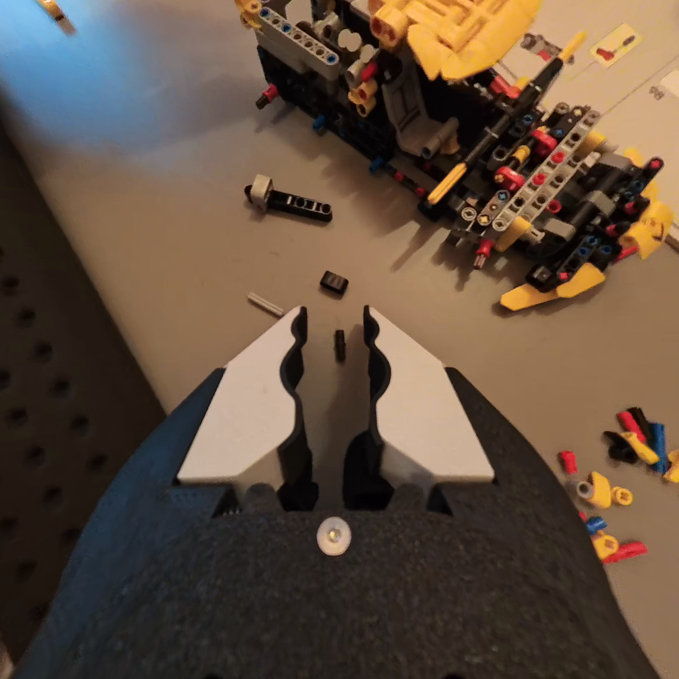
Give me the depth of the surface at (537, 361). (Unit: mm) 156 mm
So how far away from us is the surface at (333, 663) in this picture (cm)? 3.7 cm
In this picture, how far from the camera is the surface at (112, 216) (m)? 0.180 m
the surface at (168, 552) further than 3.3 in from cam no
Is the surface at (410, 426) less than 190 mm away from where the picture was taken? yes
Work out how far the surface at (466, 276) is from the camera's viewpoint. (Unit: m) 0.167 m
